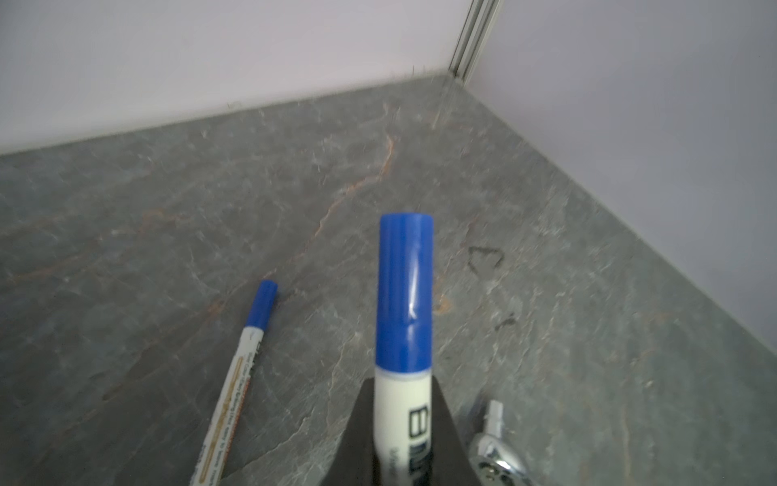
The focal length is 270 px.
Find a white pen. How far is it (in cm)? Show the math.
Pixel: (403, 329)
Opposite edges: (376, 349), (431, 349)
Span in the image = 431 - 376 = 55 px
Physical span ≈ 1.3 cm
Distance from the camera = focal length × physical span / span in the image = 270 × 1.3 / 55 = 6.4 cm
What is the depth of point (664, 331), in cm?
28.9
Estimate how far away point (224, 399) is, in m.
0.163
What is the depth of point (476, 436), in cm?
18.3
